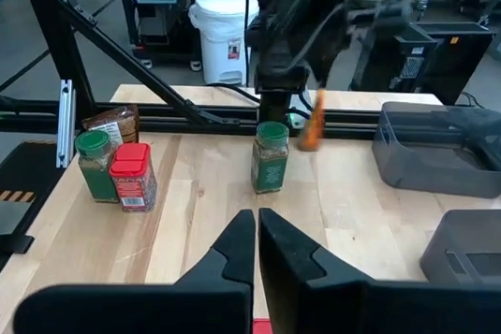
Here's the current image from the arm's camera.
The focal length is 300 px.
Prompt: To push the green-lidded jar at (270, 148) away from the gripper, which side of it should your hand go on, left or right, as seen from the camera?
Response: Left

Prompt: Is the right half of the image free of the brown packet at (118, 121)?
Response: Yes

Prompt: In a mirror-image copy of this photo, is the green-lidded jar to the right or left of the brown packet at (118, 121)?
Response: Left

Prompt: If arms enter from the left and right edges of the photo and the nearer arm always does the grasp, should the left arm take the red-lidded tin at (130, 171)?
Response: Yes

